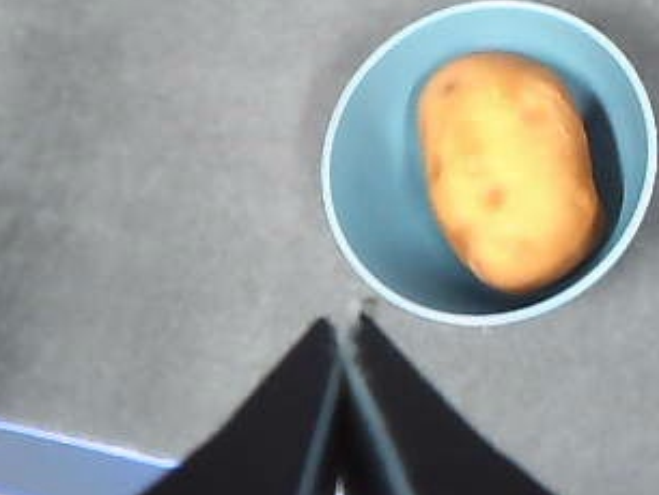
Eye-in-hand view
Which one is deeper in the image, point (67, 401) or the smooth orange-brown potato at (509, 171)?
Point (67, 401).
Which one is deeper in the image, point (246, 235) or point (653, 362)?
Point (246, 235).
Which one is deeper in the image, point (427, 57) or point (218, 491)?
Point (427, 57).
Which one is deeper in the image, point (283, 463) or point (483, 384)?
Point (483, 384).
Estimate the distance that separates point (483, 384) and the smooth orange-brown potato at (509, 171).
93 millimeters.
